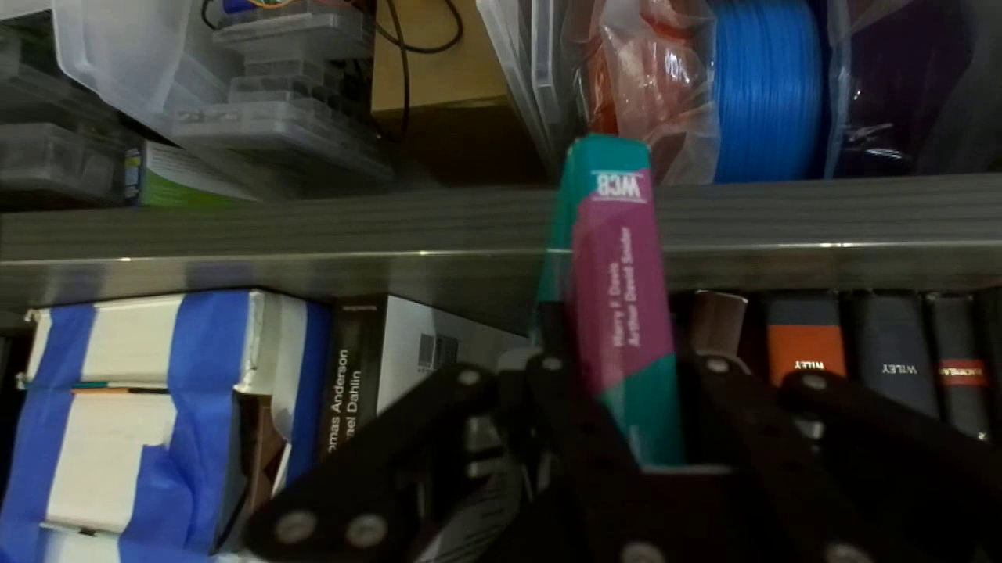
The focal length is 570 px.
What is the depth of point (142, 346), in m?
0.318
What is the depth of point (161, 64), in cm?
42.1
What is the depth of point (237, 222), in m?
0.243
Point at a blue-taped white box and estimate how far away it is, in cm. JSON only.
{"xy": [127, 475], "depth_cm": 29.7}
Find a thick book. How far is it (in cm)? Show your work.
Position in the image: (892, 346)
Endpoints: (856, 359), (929, 352)
Apparent span = sqrt((929 - 856)^2 + (359 - 352)^2) = 73 px
Real span: about 3.0 cm
Distance = focal length * real span / apparent span = 570 * 3.0 / 73 = 23.4 cm
